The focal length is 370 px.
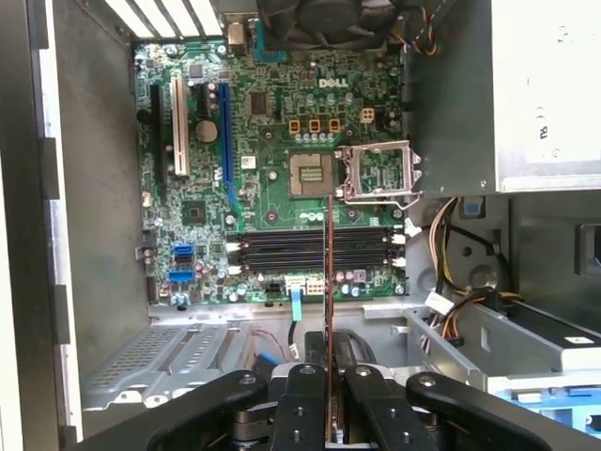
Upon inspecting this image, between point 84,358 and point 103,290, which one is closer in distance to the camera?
point 84,358

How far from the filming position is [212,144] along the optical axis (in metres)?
0.342

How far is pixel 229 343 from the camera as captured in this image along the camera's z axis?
314 mm

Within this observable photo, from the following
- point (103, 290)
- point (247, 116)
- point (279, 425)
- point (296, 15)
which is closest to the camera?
point (279, 425)

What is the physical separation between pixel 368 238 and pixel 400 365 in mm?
133

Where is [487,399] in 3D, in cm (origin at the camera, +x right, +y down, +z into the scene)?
(5.0, 4.6, 9.8)

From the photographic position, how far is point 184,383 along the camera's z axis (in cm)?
22.4

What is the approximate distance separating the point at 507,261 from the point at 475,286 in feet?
0.127

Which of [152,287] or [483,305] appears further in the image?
[152,287]

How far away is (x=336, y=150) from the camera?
34.3 cm

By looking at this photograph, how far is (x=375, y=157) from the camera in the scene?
0.345 meters

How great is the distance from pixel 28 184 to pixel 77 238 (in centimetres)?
6.6

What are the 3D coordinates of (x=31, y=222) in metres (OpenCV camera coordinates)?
(-0.138, -0.004, 0.188)

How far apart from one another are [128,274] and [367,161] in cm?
23.5

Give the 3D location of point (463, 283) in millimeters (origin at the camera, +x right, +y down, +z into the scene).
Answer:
(161, 53, 365)

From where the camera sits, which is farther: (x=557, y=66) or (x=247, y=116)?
(x=247, y=116)

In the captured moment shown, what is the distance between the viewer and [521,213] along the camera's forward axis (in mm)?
344

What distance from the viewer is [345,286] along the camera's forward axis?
0.344 m

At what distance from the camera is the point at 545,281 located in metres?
0.305

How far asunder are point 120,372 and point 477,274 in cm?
32.3

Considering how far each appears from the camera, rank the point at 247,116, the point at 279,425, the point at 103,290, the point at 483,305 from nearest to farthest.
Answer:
1. the point at 279,425
2. the point at 103,290
3. the point at 483,305
4. the point at 247,116

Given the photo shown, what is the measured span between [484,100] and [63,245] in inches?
9.75

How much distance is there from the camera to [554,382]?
207 millimetres
